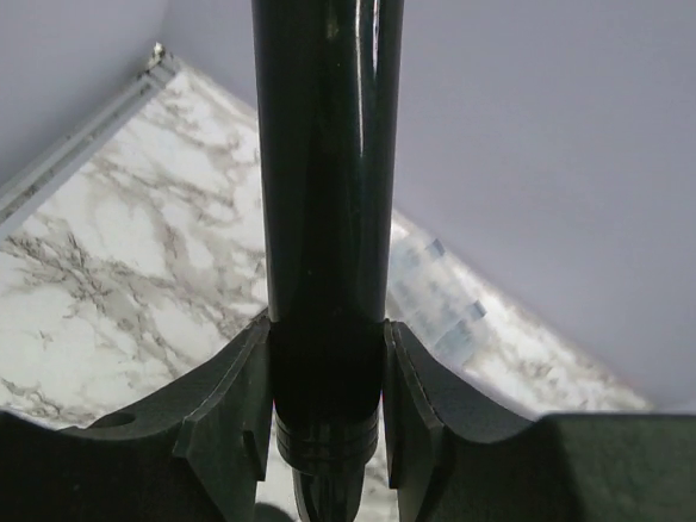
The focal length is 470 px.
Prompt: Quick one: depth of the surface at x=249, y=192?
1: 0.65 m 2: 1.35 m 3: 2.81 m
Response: 1

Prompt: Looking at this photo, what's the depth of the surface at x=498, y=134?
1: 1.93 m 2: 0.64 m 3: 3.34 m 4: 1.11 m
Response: 2

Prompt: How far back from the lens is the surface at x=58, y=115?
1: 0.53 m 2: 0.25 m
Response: 1

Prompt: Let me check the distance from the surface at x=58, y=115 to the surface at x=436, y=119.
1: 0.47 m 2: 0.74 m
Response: 1

